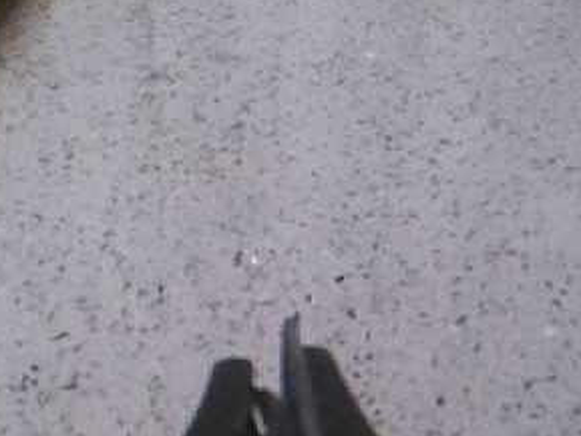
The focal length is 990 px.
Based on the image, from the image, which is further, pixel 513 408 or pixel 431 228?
pixel 431 228

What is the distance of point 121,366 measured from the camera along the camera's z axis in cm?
19.8

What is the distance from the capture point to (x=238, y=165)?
25.7 cm

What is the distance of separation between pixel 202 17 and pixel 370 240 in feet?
0.420

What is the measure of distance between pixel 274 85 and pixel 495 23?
0.292 ft

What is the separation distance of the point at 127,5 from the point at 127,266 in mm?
139

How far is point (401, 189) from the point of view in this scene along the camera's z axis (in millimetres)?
252

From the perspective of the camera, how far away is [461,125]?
10.96 inches

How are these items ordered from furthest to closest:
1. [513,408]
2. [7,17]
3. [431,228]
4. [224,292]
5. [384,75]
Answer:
[7,17]
[384,75]
[431,228]
[224,292]
[513,408]

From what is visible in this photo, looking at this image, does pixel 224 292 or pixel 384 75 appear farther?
pixel 384 75

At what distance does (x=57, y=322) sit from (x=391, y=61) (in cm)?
14.6

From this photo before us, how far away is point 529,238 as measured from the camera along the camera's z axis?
0.238 meters

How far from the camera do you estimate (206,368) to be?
199mm

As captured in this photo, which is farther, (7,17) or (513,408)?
(7,17)

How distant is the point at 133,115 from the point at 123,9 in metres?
0.070

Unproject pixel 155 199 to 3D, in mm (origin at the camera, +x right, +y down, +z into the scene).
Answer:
(-33, -4, 243)

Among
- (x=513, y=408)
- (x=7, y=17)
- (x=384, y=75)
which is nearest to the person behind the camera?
(x=513, y=408)

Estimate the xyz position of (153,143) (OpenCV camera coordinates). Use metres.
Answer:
(-0.037, -0.020, 0.263)

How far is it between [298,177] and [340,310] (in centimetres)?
5.0

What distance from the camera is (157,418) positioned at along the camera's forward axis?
18.8cm

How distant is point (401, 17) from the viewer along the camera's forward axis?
33.4 centimetres

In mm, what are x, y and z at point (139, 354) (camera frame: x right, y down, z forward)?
(-30, 27, 201)

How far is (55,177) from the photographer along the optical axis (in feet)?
0.815
